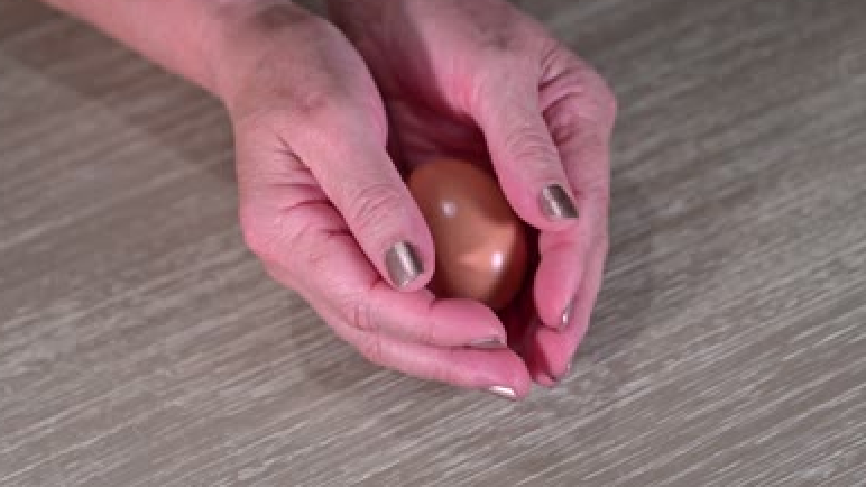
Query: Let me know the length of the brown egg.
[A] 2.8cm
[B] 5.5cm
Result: B
